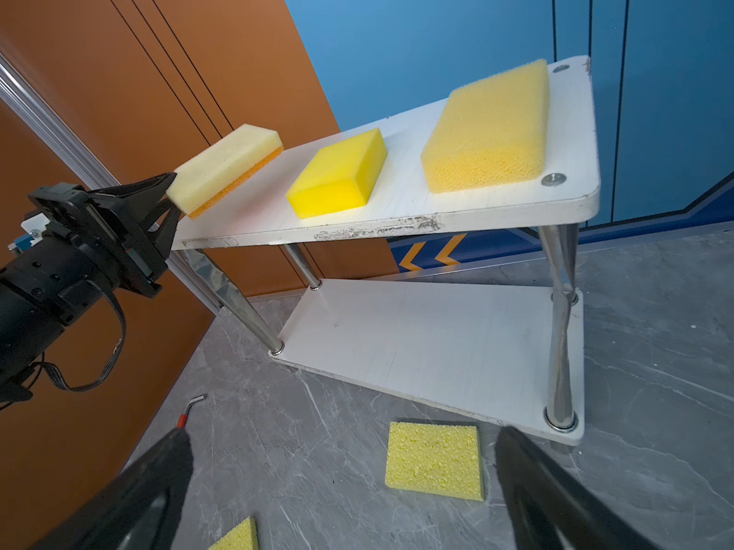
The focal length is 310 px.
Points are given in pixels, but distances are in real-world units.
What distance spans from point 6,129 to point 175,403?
0.655 meters

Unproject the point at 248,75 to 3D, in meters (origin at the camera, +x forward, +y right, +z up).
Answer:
(0.511, -0.206, 0.322)

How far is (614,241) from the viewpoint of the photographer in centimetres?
56.9

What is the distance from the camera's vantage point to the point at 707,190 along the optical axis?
20.25 inches

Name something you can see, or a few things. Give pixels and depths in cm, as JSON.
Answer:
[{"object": "shelf", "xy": [388, 224], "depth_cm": 23.0}, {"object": "blue wall", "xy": [460, 57], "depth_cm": 44.8}]

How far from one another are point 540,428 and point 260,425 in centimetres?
47.1

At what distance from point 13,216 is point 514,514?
0.916m

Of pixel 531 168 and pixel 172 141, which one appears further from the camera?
pixel 172 141

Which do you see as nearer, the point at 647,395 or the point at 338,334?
the point at 647,395

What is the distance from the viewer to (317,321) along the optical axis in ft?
2.051

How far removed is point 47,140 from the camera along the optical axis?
63.0 cm

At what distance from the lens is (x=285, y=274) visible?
0.842 meters

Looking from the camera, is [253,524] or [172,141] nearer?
[253,524]

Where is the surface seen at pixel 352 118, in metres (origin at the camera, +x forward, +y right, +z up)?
(0.532, -0.028, 0.254)

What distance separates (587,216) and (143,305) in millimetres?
931

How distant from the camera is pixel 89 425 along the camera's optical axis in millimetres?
637

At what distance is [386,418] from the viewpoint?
19.84 inches

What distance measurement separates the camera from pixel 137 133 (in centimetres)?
62.6
